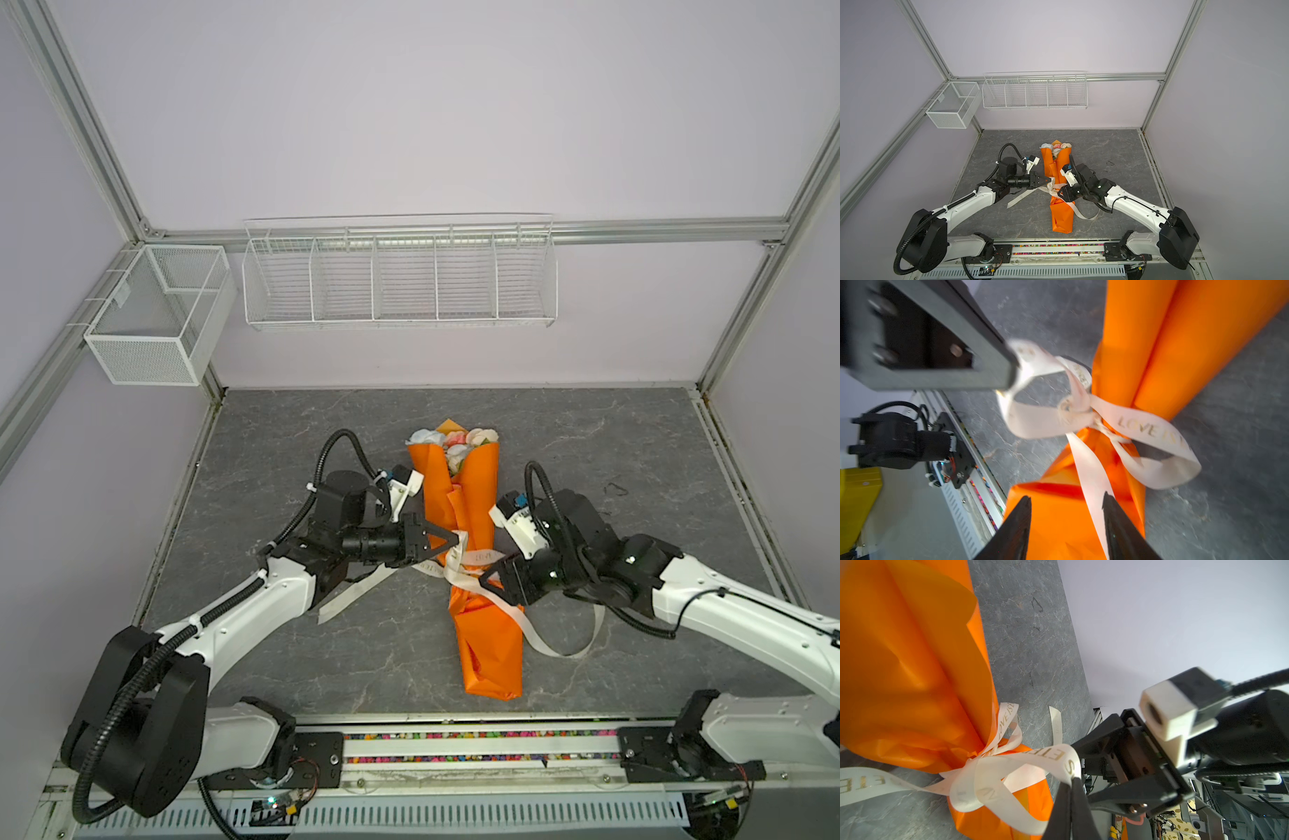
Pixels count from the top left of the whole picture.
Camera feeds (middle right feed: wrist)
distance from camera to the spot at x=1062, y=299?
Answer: Looks like 30.8 centimeters.
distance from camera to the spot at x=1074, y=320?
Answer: Looks like 28.6 centimeters.
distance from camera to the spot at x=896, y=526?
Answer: Looks like 43.8 centimeters.
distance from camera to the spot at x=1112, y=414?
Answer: Looks like 14.4 centimeters.
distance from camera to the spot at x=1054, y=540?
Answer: Looks like 15.4 centimeters.
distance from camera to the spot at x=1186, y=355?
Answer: Looks like 12.8 centimeters.
